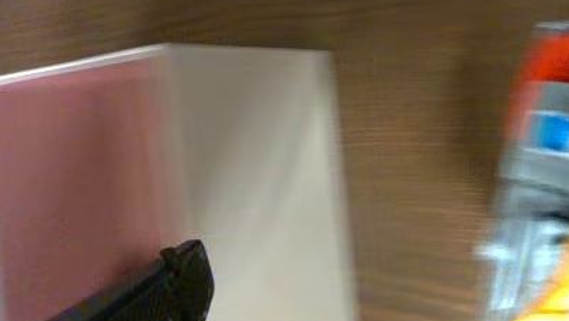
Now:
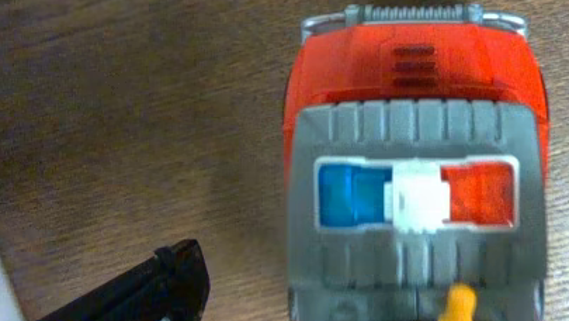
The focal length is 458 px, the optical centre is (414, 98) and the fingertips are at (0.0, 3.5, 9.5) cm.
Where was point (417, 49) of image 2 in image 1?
out of view
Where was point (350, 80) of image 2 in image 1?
[567, 69]
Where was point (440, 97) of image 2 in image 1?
out of view
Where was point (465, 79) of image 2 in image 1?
out of view
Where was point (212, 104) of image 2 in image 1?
[472, 67]
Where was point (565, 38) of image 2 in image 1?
out of view
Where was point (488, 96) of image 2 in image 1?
out of view
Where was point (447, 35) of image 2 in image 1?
out of view
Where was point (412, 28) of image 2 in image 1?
out of view
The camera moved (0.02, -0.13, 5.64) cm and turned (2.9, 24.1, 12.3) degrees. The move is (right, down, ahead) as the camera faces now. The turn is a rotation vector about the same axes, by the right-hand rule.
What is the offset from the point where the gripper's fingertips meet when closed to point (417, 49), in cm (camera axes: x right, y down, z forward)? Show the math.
In image 1: out of view, so can't triangulate
Estimated depth ~ 8.4 cm
Right of the camera = (x - centre x) * depth / focal length = (417 - 414) * 8.4 / 458 = 0.1 cm
Down from the camera = (y - centre y) * depth / focal length = (49 - 98) * 8.4 / 458 = -0.9 cm
From the fingertips = (right, down, depth) - fingertips = (0.1, -0.9, 8.4) - (0.0, 3.5, 9.5) = (0.1, -4.4, -1.1) cm
Between the fingers? no
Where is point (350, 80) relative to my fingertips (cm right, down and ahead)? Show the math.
In image 1: (567, 69)
Lens distortion: too large to triangulate
Estimated depth ~ 8.4 cm
Right of the camera = (x - centre x) * depth / focal length = (350 - 414) * 8.4 / 458 = -1.2 cm
Down from the camera = (y - centre y) * depth / focal length = (80 - 98) * 8.4 / 458 = -0.3 cm
From the fingertips = (right, down, depth) - fingertips = (-1.2, -0.3, 8.4) - (0.0, 3.5, 9.5) = (-1.2, -3.8, -1.1) cm
Between the fingers? no
